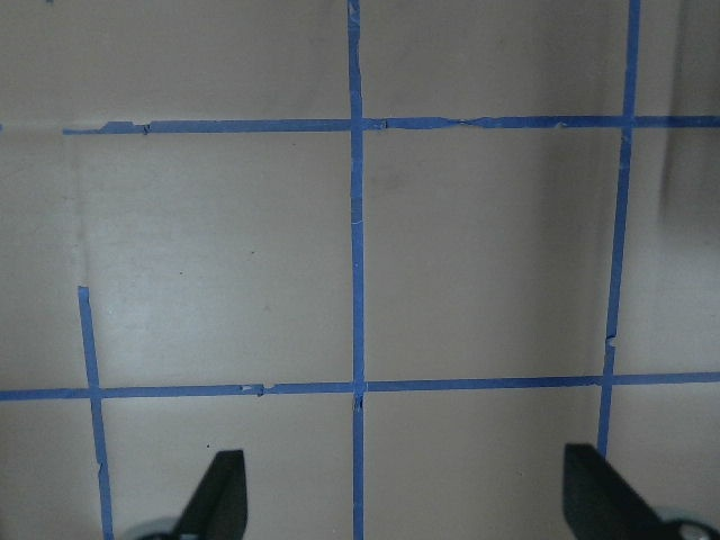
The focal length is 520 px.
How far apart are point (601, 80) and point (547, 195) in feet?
0.352

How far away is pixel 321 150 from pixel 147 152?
0.488ft

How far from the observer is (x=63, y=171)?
1.467ft

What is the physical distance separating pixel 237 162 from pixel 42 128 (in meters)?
0.167

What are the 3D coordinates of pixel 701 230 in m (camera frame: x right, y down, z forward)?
(0.308, -0.034, 0.477)

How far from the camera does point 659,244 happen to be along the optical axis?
18.81 inches

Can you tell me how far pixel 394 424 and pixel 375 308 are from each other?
0.117 meters

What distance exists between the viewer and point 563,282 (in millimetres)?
481

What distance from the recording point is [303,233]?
46.5 centimetres

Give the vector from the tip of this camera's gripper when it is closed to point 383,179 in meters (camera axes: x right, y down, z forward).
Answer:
(0.004, -0.137, 0.299)

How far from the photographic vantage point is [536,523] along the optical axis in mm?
526

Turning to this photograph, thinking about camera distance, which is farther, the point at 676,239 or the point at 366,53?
the point at 676,239

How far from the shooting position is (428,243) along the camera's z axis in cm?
47.0

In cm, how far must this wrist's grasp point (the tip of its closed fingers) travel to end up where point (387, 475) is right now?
37.9

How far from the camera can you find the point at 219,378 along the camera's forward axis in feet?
1.594

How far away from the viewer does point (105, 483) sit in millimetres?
500

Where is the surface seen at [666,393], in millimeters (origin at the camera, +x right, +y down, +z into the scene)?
(292, 123, 505)

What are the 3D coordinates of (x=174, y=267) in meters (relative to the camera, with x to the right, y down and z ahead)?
(-0.171, 0.001, 0.466)

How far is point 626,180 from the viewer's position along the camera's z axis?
0.466 meters

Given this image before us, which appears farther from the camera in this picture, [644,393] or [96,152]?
[644,393]

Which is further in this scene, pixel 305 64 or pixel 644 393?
pixel 644 393

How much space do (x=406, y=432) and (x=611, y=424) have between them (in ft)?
0.660

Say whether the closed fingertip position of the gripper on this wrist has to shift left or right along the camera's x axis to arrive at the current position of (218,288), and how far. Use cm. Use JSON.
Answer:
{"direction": "left", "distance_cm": 14.4}

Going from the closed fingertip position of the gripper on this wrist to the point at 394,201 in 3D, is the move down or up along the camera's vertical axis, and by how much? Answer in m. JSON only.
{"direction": "up", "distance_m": 0.118}

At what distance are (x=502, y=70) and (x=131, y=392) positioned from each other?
1.452 ft
